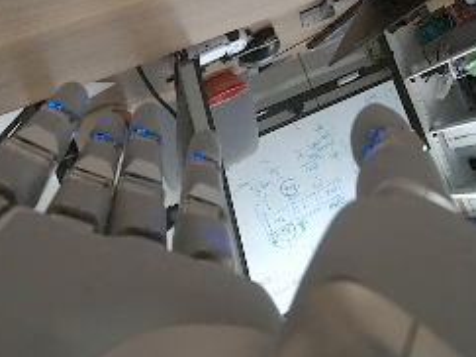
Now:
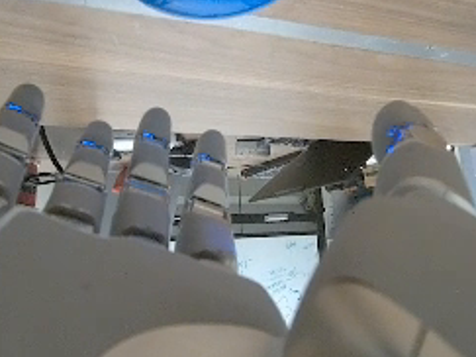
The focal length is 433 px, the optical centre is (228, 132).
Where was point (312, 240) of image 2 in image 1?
[389, 86]
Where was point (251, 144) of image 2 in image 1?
[315, 10]
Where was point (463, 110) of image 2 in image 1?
out of view
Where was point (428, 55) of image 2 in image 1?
out of view
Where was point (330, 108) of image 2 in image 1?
out of view
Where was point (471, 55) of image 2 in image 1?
out of view
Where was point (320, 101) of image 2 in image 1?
out of view
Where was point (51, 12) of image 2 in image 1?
out of view
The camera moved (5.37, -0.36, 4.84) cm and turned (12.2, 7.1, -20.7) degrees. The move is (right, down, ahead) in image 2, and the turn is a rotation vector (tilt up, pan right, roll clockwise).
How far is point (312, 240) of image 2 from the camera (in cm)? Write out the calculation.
Match in image 1: (389, 86)
Lens distortion: small, but non-square pixels can throw off triangulation
Depth by eye: about 212.3 cm
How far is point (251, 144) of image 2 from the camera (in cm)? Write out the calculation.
Match in image 1: (315, 10)
Lens distortion: small, but non-square pixels can throw off triangulation
Depth by eye: about 86.4 cm
